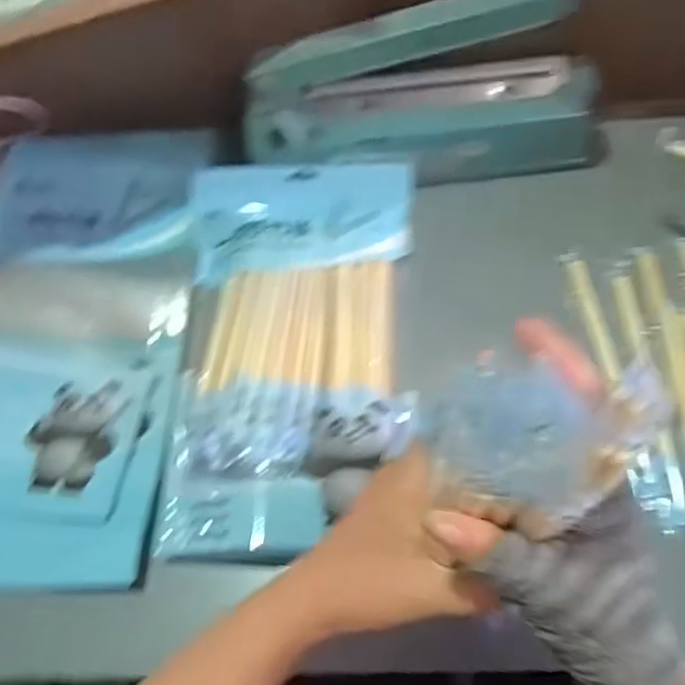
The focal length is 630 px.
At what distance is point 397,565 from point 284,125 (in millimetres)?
374

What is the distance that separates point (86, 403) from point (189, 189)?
207 millimetres

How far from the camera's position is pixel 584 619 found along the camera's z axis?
0.237 m

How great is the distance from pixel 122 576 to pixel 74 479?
83 mm

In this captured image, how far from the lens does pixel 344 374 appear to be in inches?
18.57

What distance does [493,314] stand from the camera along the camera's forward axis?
0.575 metres

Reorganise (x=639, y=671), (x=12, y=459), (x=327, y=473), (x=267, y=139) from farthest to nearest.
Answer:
1. (x=267, y=139)
2. (x=12, y=459)
3. (x=327, y=473)
4. (x=639, y=671)

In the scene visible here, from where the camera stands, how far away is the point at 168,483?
454mm

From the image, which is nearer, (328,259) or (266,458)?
(266,458)

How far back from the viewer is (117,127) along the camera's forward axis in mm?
686

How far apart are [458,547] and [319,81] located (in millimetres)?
410

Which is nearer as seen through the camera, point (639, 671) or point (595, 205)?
point (639, 671)

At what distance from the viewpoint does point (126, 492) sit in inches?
18.22

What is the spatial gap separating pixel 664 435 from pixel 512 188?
0.256 metres

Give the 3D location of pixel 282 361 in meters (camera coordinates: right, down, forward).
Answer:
(-0.044, 0.016, 0.474)

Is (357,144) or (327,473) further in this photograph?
(357,144)

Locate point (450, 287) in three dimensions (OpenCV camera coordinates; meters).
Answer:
(0.102, -0.049, 0.576)

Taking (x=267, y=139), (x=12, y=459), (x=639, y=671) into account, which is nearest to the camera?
(x=639, y=671)

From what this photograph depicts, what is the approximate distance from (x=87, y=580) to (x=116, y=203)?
0.326 metres

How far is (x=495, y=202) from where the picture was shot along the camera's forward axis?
1.885ft

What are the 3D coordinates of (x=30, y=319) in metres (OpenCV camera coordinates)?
(-0.269, -0.018, 0.557)

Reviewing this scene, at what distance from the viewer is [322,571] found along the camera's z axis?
12.42 inches

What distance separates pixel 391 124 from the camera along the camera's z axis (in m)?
0.545
